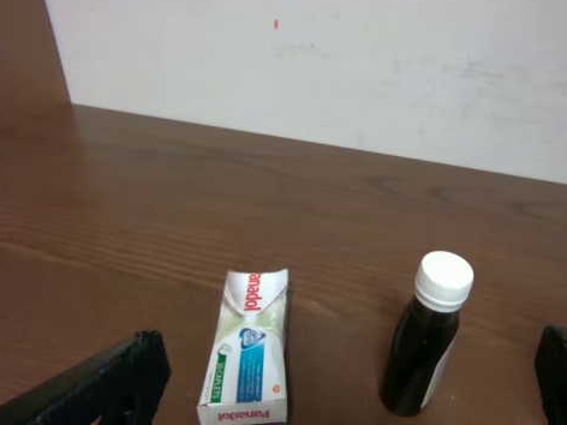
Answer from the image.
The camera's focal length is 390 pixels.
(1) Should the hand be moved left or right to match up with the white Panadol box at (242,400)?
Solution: The white Panadol box at (242,400)? left.
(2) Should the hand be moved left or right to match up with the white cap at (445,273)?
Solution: The white cap at (445,273)? right.
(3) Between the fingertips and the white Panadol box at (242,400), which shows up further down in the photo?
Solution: The white Panadol box at (242,400) is further down in the photo.
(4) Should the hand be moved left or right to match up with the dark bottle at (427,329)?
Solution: The dark bottle at (427,329)? right.
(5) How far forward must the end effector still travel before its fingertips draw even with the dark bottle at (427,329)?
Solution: 9.8 cm more.
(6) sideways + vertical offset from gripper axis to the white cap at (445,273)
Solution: It's 5.6 cm right and 5.2 cm down in the gripper's frame.
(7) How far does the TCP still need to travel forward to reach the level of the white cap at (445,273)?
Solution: 10.6 cm ahead.
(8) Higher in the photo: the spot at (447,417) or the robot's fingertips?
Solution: The robot's fingertips are higher in the photo.
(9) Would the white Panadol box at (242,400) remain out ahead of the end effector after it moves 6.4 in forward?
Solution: no
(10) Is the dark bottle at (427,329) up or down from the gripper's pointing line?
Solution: It's down.
